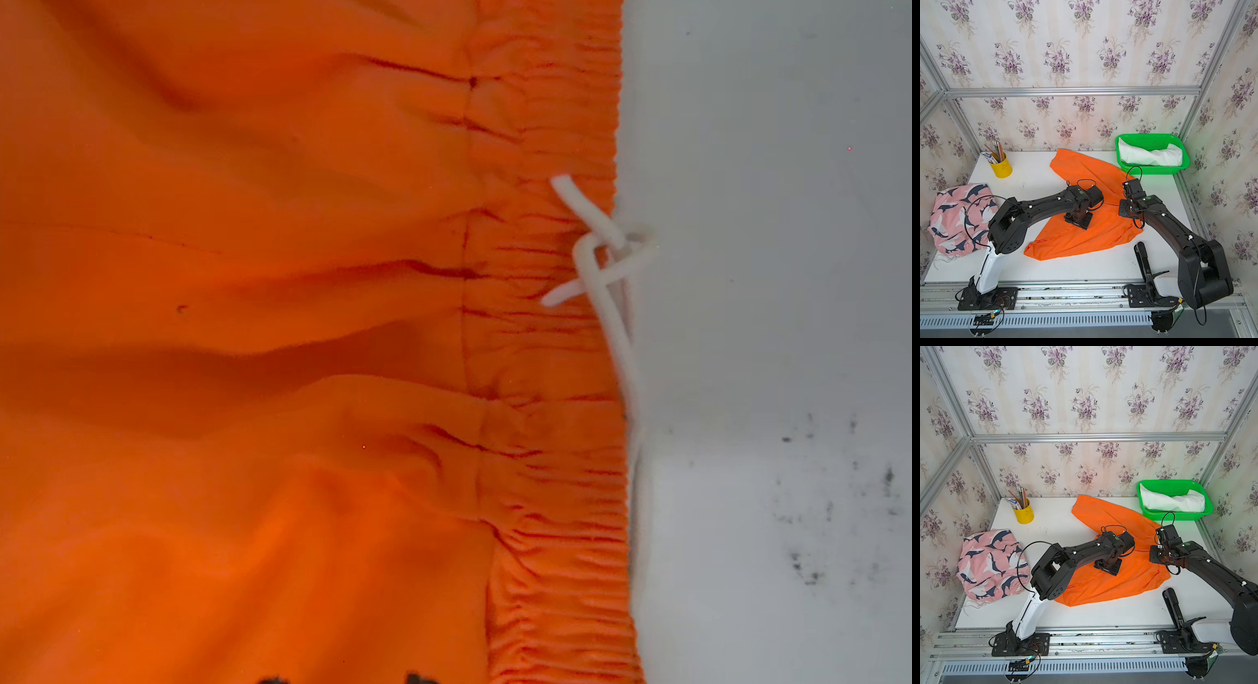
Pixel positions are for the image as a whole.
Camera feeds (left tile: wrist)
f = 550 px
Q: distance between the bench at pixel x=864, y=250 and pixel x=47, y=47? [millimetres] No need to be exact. 255 mm.
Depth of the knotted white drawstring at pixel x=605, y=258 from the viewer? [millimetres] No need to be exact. 186 mm.
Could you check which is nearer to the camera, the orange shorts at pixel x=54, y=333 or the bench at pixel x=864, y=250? The orange shorts.
